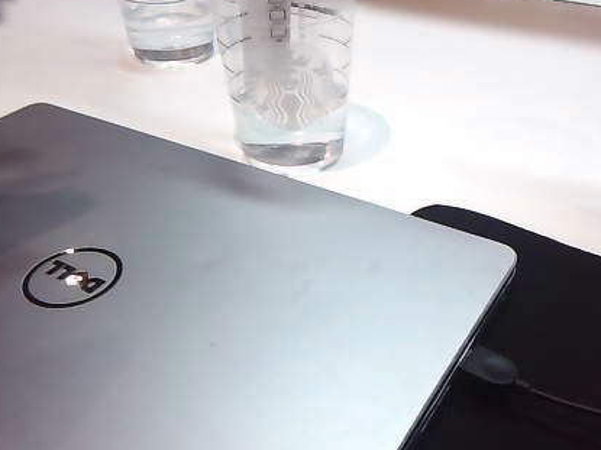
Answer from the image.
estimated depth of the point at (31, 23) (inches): 25
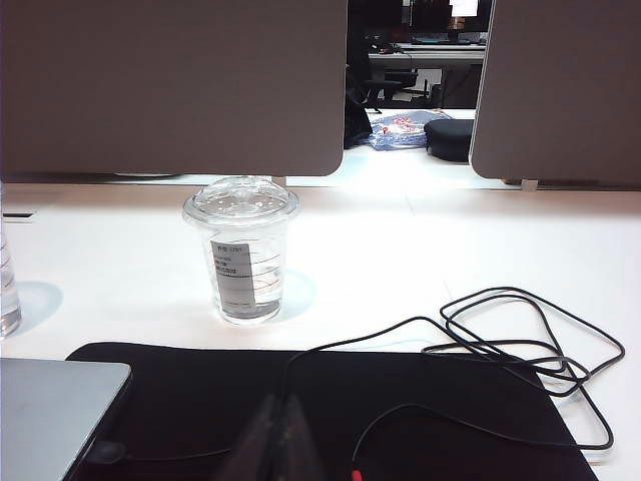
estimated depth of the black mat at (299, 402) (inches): 12
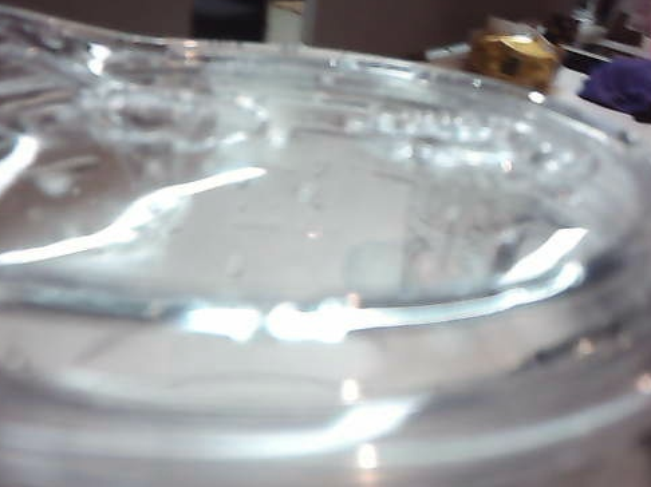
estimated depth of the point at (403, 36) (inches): 37
